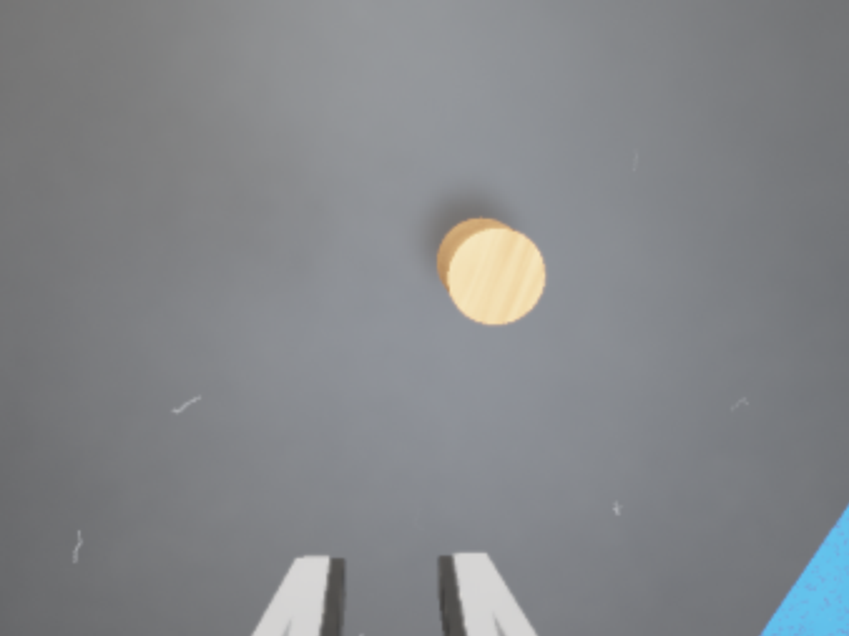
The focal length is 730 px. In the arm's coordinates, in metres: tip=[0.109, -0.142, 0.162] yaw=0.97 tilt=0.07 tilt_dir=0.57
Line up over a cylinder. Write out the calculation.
Cylinder: at (491, 270)
Spot straight below the gripper: (365, 352)
Gap right in the image ≈ 0.031 m
Gap up in the image ≈ 0.026 m
Image right, in the arm's axes = (cos(yaw), sin(yaw)) = (cos(0.97), sin(0.97)) = (0.565, 0.825)
Image up, in the arm's axes = (-sin(yaw), cos(yaw)) = (-0.825, 0.565)
Move = gap right · image right + gap up · image up = 0.031 · (0.565, 0.825) + 0.026 · (-0.825, 0.565) = (-0.004, 0.040) m
Goal = tip + move = (0.109, -0.142) + (-0.004, 0.040) = (0.105, -0.102) m
Distance to move = √((-0.004)² + 0.040²) = 0.040 m
Lined up before moving (within 0.02 m)? 0.040 ≥ 0.02, so no
